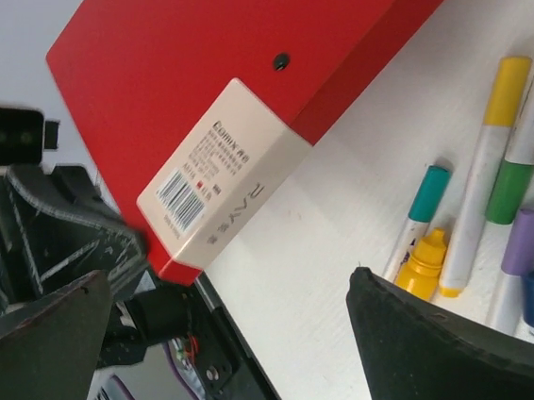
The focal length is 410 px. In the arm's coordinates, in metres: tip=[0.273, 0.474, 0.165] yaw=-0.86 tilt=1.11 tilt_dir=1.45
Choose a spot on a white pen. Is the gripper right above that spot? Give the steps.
White pen: pixel (513, 65)
Going straight down, the gripper lands at: (420, 237)
Error right in the image: about 0.041 m
Error up in the image: about 0.084 m
Image right, in the arm's axes = (cos(yaw), sin(yaw)) = (cos(-0.86), sin(-0.86)) = (0.652, -0.758)
Image up, in the arm's axes = (-sin(yaw), cos(yaw)) = (0.758, 0.652)
Move = error right * image right + error up * image up = 0.041 * (0.652, -0.758) + 0.084 * (0.758, 0.652) = (0.090, 0.024) m
Goal = tip + move = (0.273, 0.474) + (0.090, 0.024) = (0.363, 0.498) m
Length of the move = sqrt(0.090^2 + 0.024^2) = 0.093 m
Lined up (within 0.02 m)? 0.093 >= 0.02, so no
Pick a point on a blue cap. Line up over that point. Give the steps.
Blue cap: pixel (436, 178)
Going straight down, the gripper lands at: (420, 237)
Error right in the image: about 0.007 m
Error up in the image: about 0.032 m
Image right, in the arm's axes = (cos(yaw), sin(yaw)) = (cos(-0.86), sin(-0.86)) = (0.652, -0.758)
Image up, in the arm's axes = (-sin(yaw), cos(yaw)) = (0.758, 0.652)
Move = error right * image right + error up * image up = 0.007 * (0.652, -0.758) + 0.032 * (0.758, 0.652) = (0.029, 0.016) m
Goal = tip + move = (0.273, 0.474) + (0.029, 0.016) = (0.302, 0.490) m
Length of the move = sqrt(0.029^2 + 0.016^2) = 0.033 m
Lined up already (within 0.02 m)? 0.033 >= 0.02, so no
